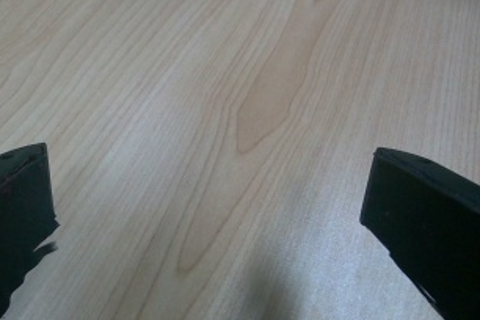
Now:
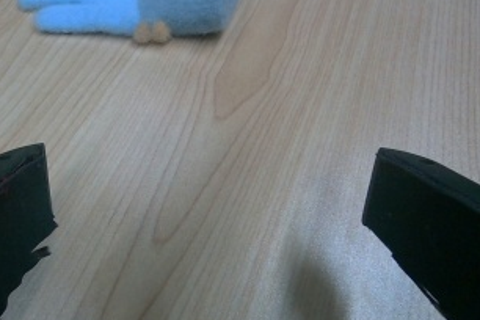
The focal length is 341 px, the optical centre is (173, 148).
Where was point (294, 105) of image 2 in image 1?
[312, 144]
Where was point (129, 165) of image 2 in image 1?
[155, 193]
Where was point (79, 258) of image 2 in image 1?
[107, 281]
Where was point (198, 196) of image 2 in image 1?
[220, 229]
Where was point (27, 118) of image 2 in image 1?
[57, 138]
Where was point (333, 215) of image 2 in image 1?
[345, 256]
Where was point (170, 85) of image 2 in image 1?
[194, 115]
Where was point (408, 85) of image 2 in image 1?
[420, 131]
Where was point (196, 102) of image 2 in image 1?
[220, 134]
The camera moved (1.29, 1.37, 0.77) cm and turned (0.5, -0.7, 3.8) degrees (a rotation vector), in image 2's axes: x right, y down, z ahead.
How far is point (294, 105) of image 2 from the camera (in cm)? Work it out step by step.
Match in image 1: (312, 144)
Lens distortion: small
Without the rotation = (312, 144) rotated by (-0.5, 0.7, -3.8) degrees = (316, 138)
Disparity in y = 138 - 105 = 33 px
Pixels from centre = 138 - 148 = -10 px
Depth = (focal length · move down - pixels from centre · move ahead) / disparity = (341 · 1.37 - (-10) · 0.77) / 33 = (467.17 - (-7.7)) / 33 = 474.87 / 33 = 14.4 cm
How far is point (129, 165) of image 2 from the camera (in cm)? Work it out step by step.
Match in image 1: (155, 193)
Lens distortion: small
Without the rotation = (155, 193) rotated by (-0.5, 0.7, -3.8) degrees = (162, 197)
Disparity in x = 162 - 129 = 33 px
Pixels from centre = 162 - 173 = -11 px
Depth = (focal length · move right - pixels from centre · move ahead) / disparity = (341 · 1.29 - (-11) · 0.77) / 33 = (439.89 - (-8.47)) / 33 = 448.36 / 33 = 13.6 cm
